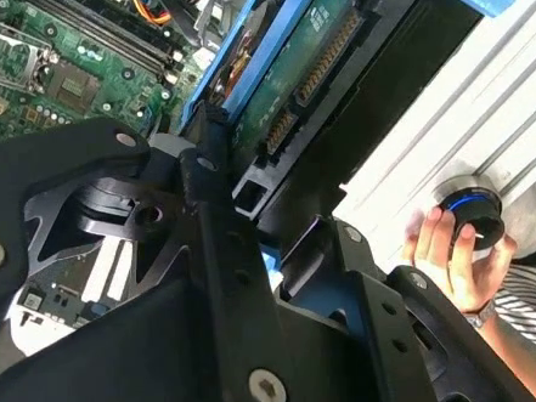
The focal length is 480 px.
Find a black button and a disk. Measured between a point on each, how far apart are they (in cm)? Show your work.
Black button: pixel (474, 211), depth ≈ 46.8 cm
Disk: pixel (314, 41), depth ≈ 12.6 cm
Difference across the image ≈ 23.4 cm
Depth difference = 46.8 − 12.6 = 34.2 cm
Distance = √(difference across the image² + depth difference²) = √(23.4² + 34.2²) = 41.4 cm
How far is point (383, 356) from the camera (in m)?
0.079
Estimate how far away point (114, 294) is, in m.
0.452
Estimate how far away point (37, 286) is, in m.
0.401
